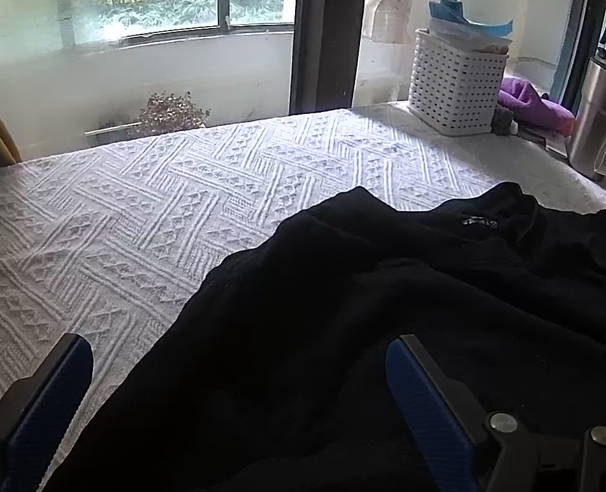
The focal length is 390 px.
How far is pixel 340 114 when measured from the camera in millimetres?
471

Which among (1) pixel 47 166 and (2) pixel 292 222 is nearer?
(2) pixel 292 222

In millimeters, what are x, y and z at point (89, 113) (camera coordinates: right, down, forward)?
(-258, -164, 409)

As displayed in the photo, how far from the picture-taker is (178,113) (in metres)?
0.479

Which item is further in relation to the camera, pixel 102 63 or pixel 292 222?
pixel 102 63

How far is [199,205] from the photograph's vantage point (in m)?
0.308

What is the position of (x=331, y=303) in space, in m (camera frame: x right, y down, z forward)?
(0.017, 0.034, 0.234)

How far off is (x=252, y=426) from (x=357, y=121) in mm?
382

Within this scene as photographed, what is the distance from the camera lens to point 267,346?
0.656 feet

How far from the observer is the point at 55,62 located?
34.3 centimetres

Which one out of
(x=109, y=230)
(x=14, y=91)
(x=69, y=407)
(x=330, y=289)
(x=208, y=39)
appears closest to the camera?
(x=69, y=407)

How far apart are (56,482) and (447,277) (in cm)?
25.9

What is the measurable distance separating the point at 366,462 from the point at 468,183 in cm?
31.6

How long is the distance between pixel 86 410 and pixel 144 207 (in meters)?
0.176

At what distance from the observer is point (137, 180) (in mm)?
324

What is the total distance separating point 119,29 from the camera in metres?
0.366

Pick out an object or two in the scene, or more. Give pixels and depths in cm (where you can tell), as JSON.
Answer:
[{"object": "white perforated basket", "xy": [455, 86], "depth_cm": 41.1}, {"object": "steel tumbler", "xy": [598, 118]}, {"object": "crumpled black garment", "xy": [468, 321], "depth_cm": 23.9}, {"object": "white textured bed cover", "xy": [117, 207], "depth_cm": 29.4}]

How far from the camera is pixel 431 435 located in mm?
85
